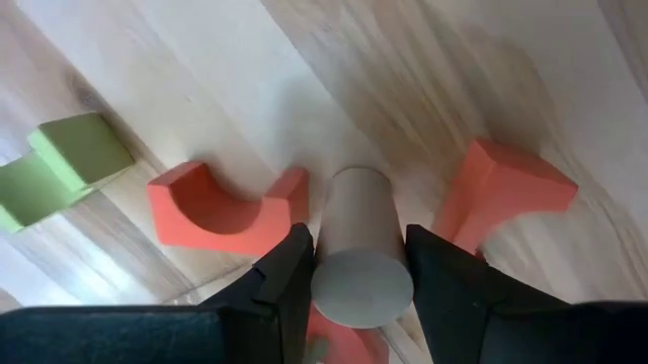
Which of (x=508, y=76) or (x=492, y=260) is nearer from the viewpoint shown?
(x=508, y=76)

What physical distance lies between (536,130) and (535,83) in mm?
18

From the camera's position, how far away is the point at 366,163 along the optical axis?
14.3 cm

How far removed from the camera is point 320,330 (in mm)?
171

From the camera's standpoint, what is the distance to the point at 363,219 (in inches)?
4.06

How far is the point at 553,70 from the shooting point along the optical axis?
0.117 metres

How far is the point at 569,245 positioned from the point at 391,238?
0.097 meters

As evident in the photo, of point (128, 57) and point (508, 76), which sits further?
point (128, 57)

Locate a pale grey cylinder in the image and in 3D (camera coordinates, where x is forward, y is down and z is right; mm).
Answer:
[359,216], at (105, 10, 10)

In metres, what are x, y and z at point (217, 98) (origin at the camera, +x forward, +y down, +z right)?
(0.143, -0.038, -0.048)

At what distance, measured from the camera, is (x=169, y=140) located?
0.155 meters

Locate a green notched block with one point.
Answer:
[61, 167]

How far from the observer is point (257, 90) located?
0.138 m

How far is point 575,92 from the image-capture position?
11.8 centimetres

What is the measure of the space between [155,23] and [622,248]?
0.715ft

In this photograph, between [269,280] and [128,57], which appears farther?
[128,57]

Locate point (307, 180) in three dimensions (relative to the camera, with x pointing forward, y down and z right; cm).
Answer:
(14.9, -0.2, -0.9)

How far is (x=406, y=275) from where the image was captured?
0.090 m
